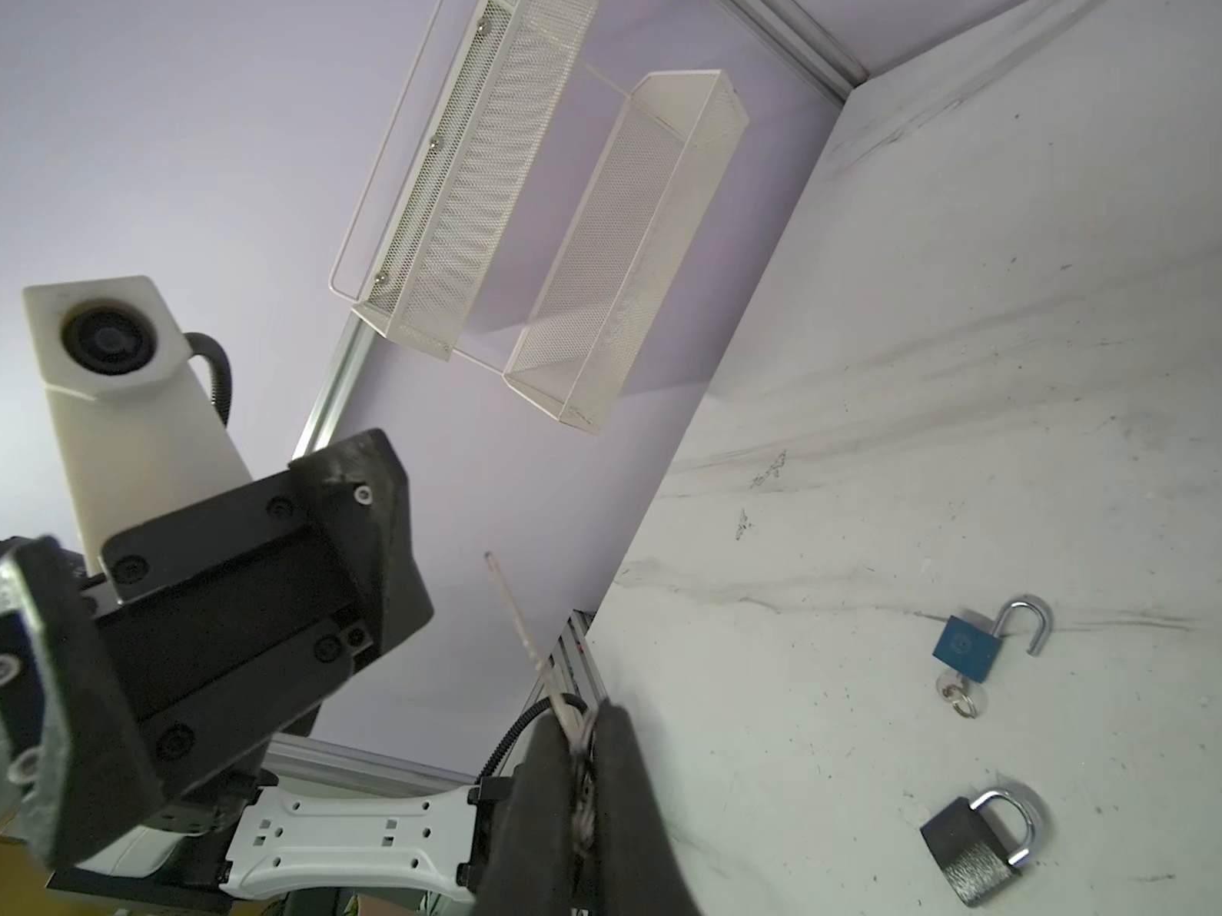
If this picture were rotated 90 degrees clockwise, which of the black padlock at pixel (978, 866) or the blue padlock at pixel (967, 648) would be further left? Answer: The black padlock
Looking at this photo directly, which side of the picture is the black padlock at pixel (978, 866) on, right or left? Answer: Right
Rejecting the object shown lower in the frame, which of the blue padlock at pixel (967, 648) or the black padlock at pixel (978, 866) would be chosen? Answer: The blue padlock
